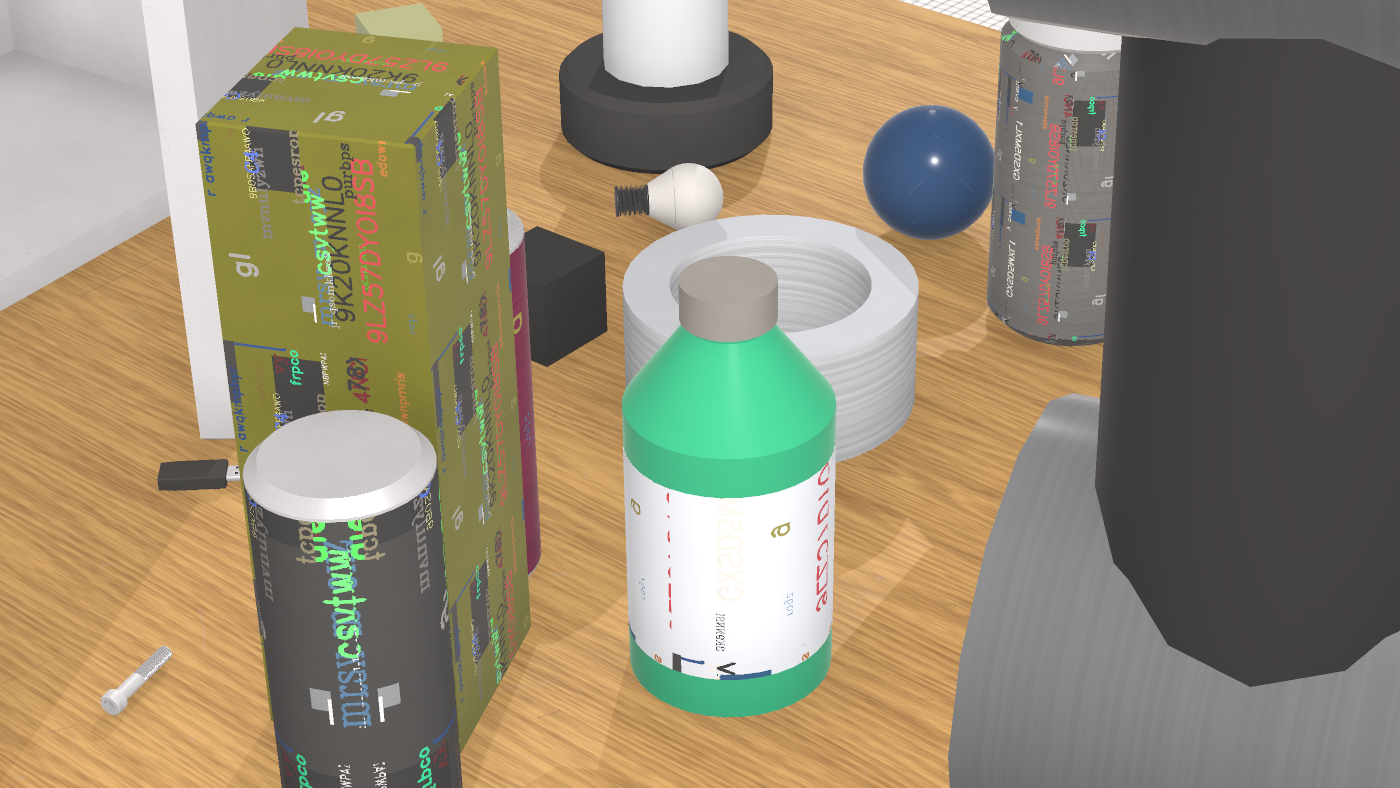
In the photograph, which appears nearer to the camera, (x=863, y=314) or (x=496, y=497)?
(x=496, y=497)

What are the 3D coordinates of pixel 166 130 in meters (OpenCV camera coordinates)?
(-0.185, -0.092, 0.884)

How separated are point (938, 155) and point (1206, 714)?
1.796 feet

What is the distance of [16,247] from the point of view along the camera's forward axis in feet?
3.48

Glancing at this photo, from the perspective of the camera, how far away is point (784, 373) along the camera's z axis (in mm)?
768

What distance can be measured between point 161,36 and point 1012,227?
333 mm

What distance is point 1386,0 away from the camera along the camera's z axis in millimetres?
419

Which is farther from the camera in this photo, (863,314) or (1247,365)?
(863,314)

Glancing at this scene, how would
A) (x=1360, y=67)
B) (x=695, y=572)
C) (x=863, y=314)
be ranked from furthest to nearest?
(x=863, y=314), (x=695, y=572), (x=1360, y=67)

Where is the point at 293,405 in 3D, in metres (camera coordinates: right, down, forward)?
(-0.119, 0.003, 0.743)

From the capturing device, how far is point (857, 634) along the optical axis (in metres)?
0.85

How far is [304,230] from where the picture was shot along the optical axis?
0.71 meters

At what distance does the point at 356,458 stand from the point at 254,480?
0.03 metres

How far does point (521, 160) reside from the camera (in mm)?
1154

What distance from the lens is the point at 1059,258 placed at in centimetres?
98.1

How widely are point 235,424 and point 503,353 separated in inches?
3.39

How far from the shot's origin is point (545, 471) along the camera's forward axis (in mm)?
934
